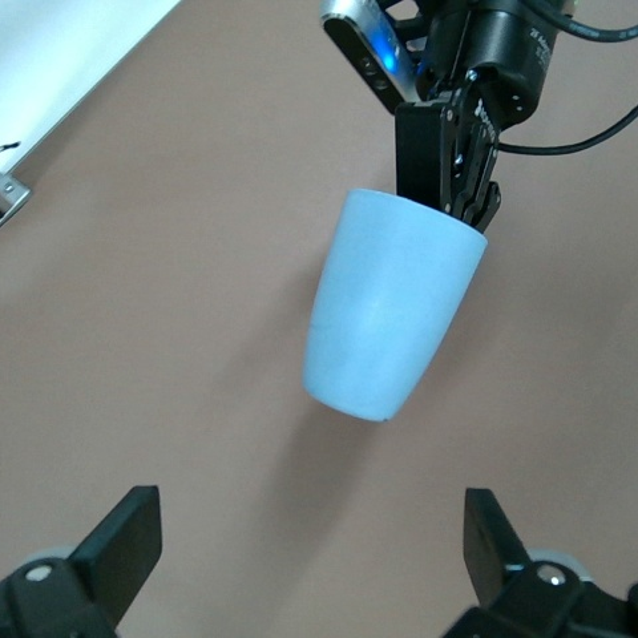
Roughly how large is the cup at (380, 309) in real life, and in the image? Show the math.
Physical size ≈ 12.4 cm
Edges: (340, 411), (422, 206)
Apparent size = sqrt((422 - 340)^2 + (411 - 206)^2) = 221 px
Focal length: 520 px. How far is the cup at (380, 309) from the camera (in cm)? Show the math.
Distance = focal length * physical size / apparent size = 520 * 12.4 / 221 = 29.2 cm
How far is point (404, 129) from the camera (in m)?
0.317
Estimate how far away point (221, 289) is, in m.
0.575
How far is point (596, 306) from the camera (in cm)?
61.9
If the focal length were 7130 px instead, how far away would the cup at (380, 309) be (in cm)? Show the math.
Distance = focal length * physical size / apparent size = 7130 * 12.4 / 221 = 400.1 cm
